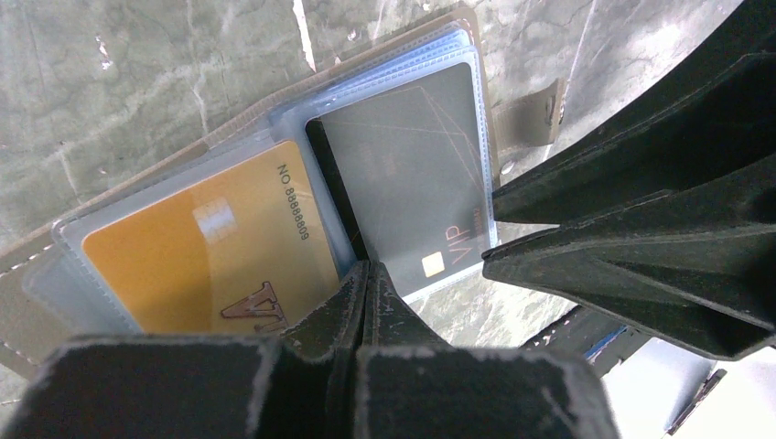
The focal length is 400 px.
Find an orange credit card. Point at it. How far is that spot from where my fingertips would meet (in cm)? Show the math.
Where the fingertips would meet: at (370, 268), depth ≈ 14.9 cm
Orange credit card: at (214, 262), depth ≈ 11.0 cm
Forward = object depth - fingertip depth = 11.0 - 14.9 = -3.9 cm
Right of the fingertips ≈ -4.2 cm
Down from the fingertips ≈ -0.6 cm
Total distance = sqrt(forward^2 + right^2 + down^2) = sqrt((-3.9)^2 + (-4.2)^2 + (-0.6)^2) = 5.8 cm
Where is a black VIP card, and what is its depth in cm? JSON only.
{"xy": [394, 144], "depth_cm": 12.8}
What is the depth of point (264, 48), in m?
0.106
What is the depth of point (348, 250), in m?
0.134
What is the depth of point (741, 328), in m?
0.119
